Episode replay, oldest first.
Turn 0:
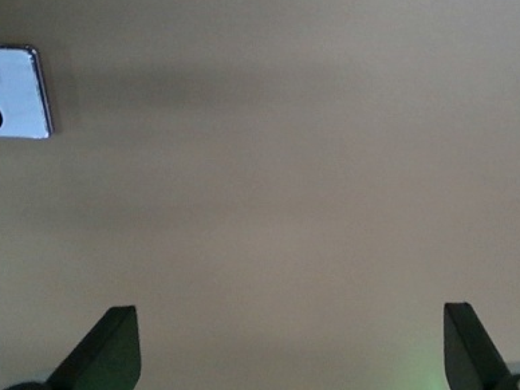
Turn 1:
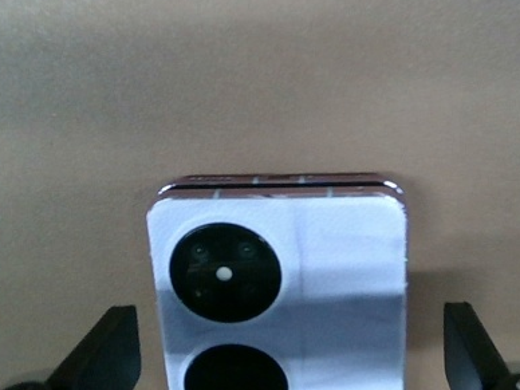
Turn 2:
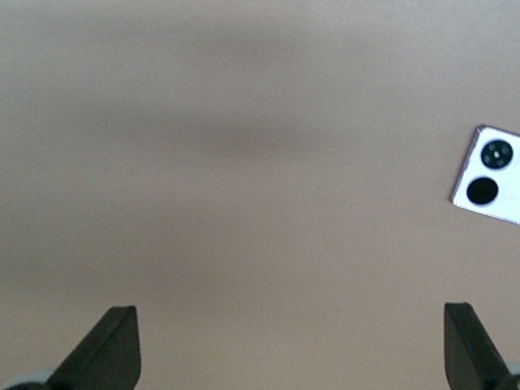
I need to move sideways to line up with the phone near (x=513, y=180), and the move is 201 mm right.
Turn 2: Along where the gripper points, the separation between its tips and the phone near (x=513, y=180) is 347 mm.
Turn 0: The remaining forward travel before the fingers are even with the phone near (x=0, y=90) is 298 mm.
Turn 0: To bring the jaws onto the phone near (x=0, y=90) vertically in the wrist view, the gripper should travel 55 mm up.
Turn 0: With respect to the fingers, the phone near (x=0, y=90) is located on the left.
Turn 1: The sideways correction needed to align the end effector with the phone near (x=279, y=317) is 3 mm left.
